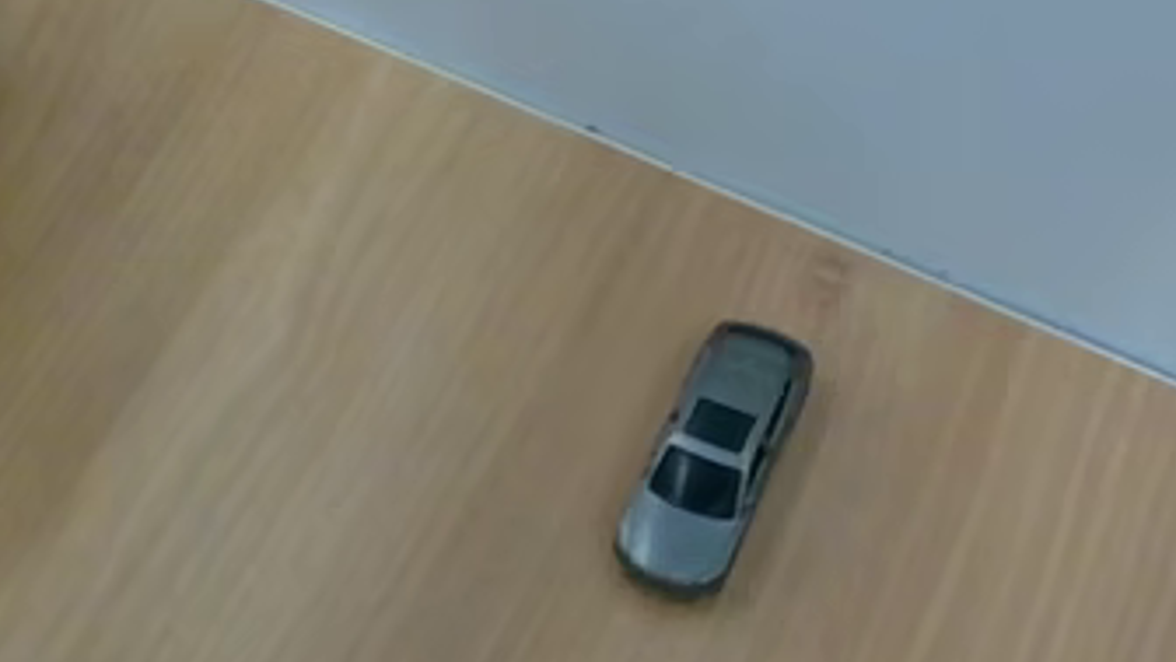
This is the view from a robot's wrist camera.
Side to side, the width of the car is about 2.5 centimetres.
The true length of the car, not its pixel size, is 6.4 centimetres.
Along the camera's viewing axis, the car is 30.4 centimetres out.
